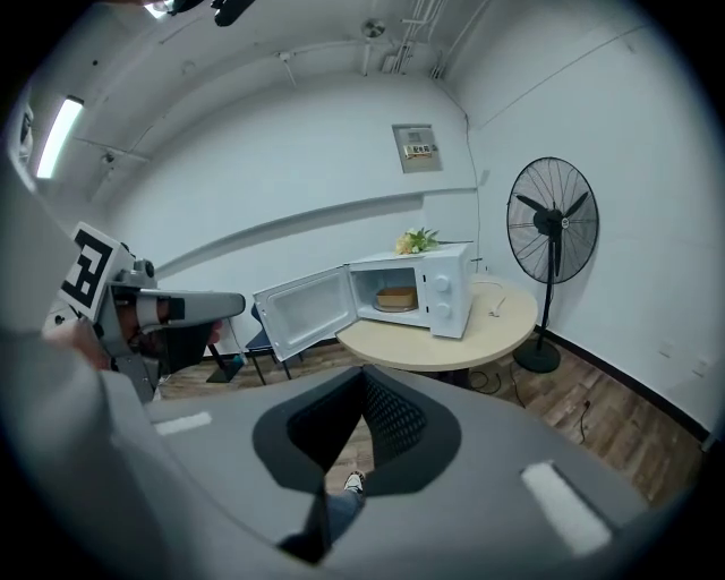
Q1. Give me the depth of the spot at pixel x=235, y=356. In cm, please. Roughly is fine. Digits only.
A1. 187

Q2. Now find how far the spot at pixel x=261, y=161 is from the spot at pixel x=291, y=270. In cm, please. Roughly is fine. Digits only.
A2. 119

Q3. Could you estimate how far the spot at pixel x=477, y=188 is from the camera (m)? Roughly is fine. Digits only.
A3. 1.50

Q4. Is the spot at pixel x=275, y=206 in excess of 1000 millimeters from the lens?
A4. yes

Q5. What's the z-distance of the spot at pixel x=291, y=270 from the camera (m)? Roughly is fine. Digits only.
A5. 1.74

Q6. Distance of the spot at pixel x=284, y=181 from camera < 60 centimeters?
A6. no

